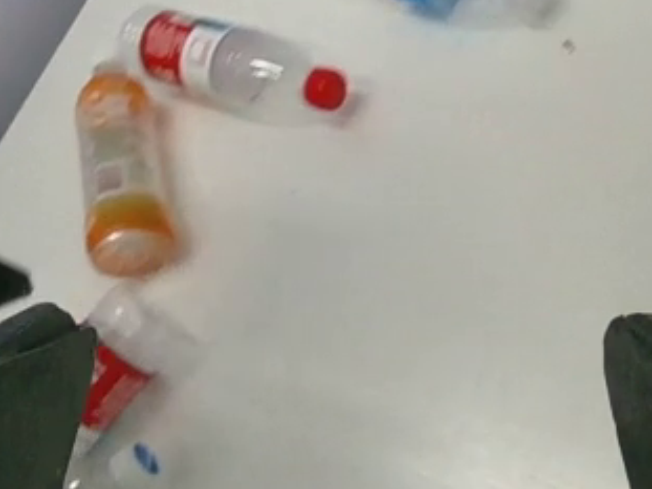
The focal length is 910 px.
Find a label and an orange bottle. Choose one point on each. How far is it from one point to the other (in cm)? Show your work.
Label: at (179, 43), depth ~ 72.8 cm
Orange bottle: at (128, 227), depth ~ 66.2 cm
Difference in the image plane ~ 14.9 cm
Depth difference = 72.8 - 66.2 = 6.6 cm
Total distance = sqrt(difference in the image plane**2 + depth difference**2) = sqrt(14.9**2 + 6.6**2) = 16.3 cm
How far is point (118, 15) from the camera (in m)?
0.887
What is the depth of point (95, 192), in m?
0.684
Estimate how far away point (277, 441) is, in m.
0.590
